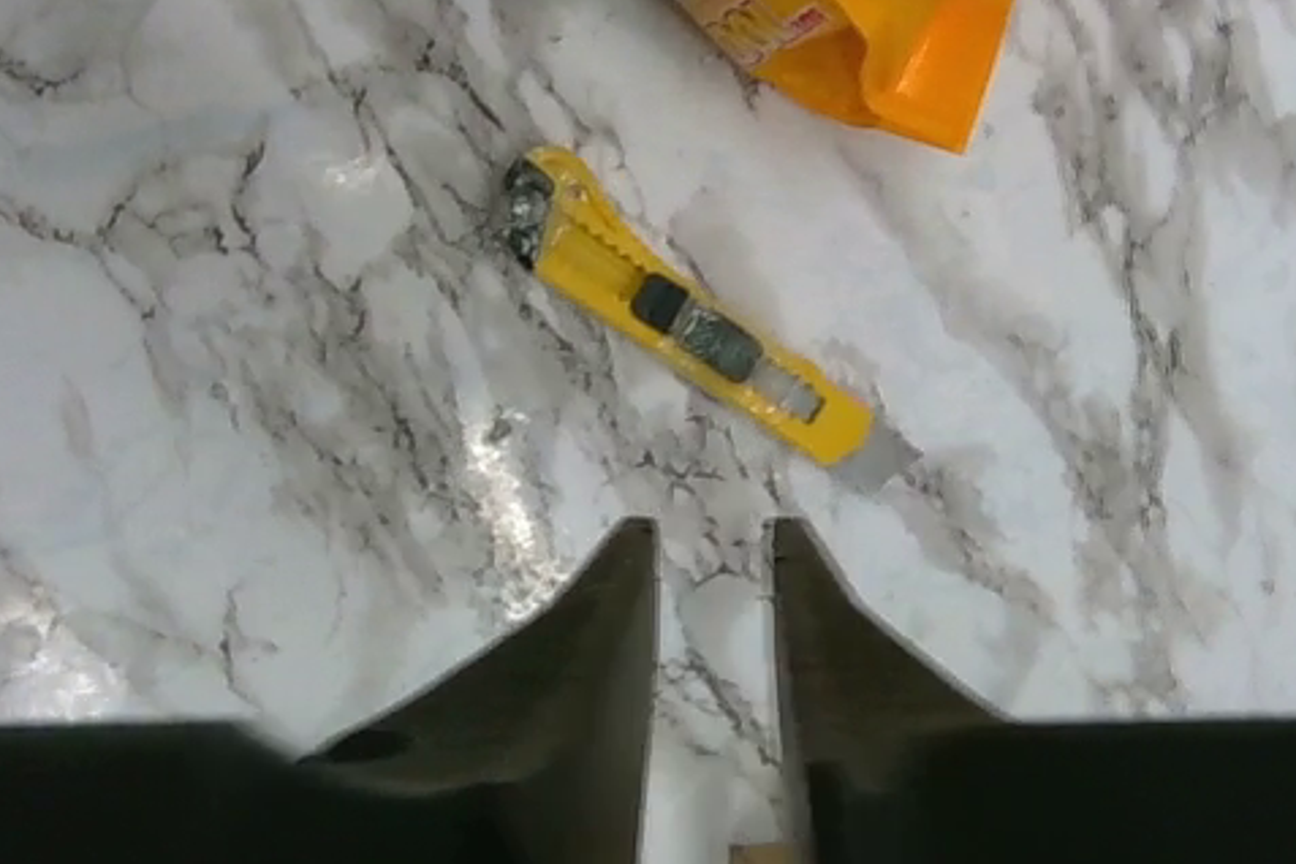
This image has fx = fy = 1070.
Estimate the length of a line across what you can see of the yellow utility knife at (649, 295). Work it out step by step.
Actual span ≈ 14.6 cm
Opposite edges: (506, 173), (873, 487)
Span in the image = √((873 - 506)² + (487 - 173)²) = 483 px
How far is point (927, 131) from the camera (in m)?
0.290
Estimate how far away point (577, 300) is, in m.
0.289
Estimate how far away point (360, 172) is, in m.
0.273
